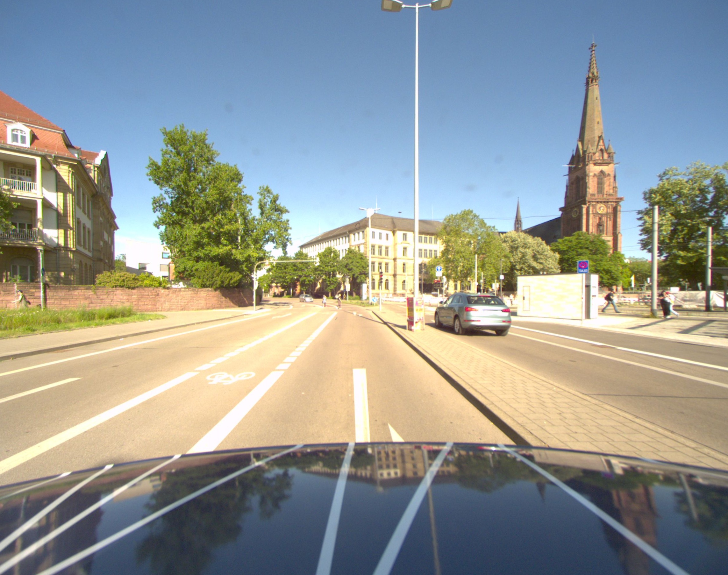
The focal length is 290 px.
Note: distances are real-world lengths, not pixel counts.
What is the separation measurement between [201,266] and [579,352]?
3241 cm

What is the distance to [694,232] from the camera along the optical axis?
43.7 meters

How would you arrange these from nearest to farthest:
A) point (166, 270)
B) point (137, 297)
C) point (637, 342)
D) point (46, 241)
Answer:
1. point (637, 342)
2. point (137, 297)
3. point (46, 241)
4. point (166, 270)

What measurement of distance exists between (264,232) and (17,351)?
27558mm

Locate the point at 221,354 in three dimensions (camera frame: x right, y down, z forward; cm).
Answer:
(-422, 199, 834)

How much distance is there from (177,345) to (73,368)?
10.9 feet

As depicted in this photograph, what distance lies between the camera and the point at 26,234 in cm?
2532

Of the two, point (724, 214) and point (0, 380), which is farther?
point (724, 214)

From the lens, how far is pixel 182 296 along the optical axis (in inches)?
1060

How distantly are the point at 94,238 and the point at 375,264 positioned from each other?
186 ft

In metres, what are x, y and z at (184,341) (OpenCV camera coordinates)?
(-7.07, 2.12, 11.05)

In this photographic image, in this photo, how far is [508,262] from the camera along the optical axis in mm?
62694

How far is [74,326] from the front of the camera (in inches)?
518

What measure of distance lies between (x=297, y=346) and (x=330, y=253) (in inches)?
2826

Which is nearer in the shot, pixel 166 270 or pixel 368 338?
pixel 368 338

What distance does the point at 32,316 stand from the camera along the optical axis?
488 inches

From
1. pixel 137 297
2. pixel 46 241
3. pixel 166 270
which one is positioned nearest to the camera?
pixel 137 297

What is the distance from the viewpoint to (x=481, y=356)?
24.3 ft

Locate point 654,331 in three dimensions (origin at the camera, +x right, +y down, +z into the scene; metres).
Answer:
(13.36, 2.03, 13.90)

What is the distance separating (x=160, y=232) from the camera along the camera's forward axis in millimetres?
33323

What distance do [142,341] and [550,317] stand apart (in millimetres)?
22134

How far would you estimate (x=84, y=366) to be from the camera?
7154 mm

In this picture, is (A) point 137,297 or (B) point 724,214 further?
(B) point 724,214
